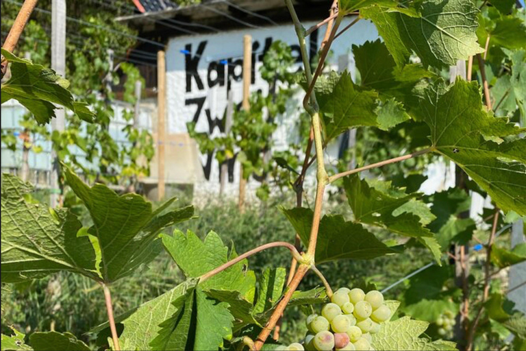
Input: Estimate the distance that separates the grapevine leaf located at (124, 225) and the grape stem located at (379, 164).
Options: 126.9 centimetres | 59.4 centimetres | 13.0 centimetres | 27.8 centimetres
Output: 27.8 centimetres
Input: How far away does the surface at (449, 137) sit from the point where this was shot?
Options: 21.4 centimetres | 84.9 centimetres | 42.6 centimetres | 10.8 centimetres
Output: 84.9 centimetres
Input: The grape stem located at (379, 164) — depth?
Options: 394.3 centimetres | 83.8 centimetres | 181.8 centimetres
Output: 83.8 centimetres
